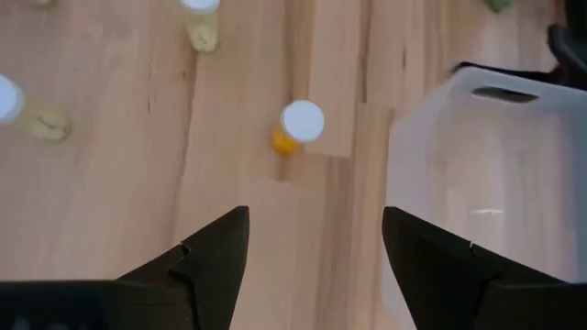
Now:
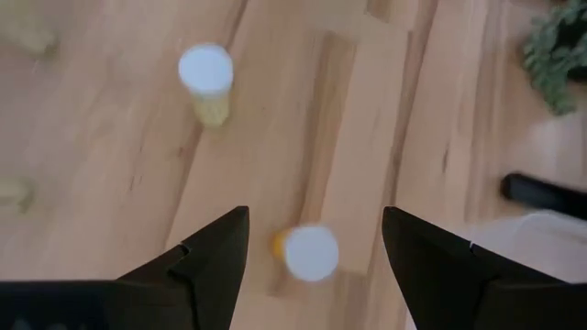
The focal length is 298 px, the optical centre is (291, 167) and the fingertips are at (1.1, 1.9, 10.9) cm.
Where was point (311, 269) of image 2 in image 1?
[304, 127]
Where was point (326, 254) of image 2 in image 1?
[315, 119]
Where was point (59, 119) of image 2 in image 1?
[74, 58]
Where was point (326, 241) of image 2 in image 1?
[315, 111]
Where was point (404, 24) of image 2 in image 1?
out of view
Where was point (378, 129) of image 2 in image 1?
[345, 36]
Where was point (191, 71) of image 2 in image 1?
out of view
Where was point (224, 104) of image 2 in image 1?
[214, 28]
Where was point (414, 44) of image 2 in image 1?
out of view
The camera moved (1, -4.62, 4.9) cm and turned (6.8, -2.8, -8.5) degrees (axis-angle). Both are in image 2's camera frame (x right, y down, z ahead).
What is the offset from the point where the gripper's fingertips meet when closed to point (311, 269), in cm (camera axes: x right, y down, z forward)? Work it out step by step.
Same point in image 1: (304, 127)
Lens distortion: small
With the camera's turn undone = (304, 127) rotated by (-6.8, 2.8, 8.5) degrees = (322, 166)
Parallax in y = 166 - 269 = -103 px
Pixels from centre = 166 - 167 = -1 px
Depth = (focal length · move down - pixels from centre · move ahead) / parallax = (298 · (-4.62) - (-1) · 4.9) / (-103) = (-1376.76 - (-4.9)) / (-103) = -1371.86 / (-103) = 13.3 cm
Right of the camera = (x - centre x) · depth / focal length = (311 - 291) · 13.3 / 298 = 0.9 cm
Down from the camera = (y - centre y) · depth / focal length = (269 - 167) · 13.3 / 298 = 4.6 cm
Offset = (right, down, depth) - fingertips = (0.9, 4.6, 13.3) - (1.1, 1.9, 10.9) = (-0.2, 2.7, 2.4) cm
Between the fingers? no
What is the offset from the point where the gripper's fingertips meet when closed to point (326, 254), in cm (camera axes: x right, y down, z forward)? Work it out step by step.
Same point in image 1: (315, 119)
Lens distortion: small
With the camera's turn undone = (315, 119) rotated by (-6.8, 2.8, 8.5) degrees = (334, 160)
Parallax in y = 160 - 254 = -94 px
Pixels from centre = 160 - 167 = -7 px
Depth = (focal length · move down - pixels from centre · move ahead) / parallax = (298 · (-4.62) - (-7) · 4.9) / (-94) = (-1376.76 - (-34.3)) / (-94) = -1342.46 / (-94) = 14.3 cm
Right of the camera = (x - centre x) · depth / focal length = (326 - 291) · 14.3 / 298 = 1.7 cm
Down from the camera = (y - centre y) · depth / focal length = (254 - 167) · 14.3 / 298 = 4.2 cm
Offset = (right, down, depth) - fingertips = (1.7, 4.2, 14.3) - (1.1, 1.9, 10.9) = (0.6, 2.3, 3.4) cm
Between the fingers? no
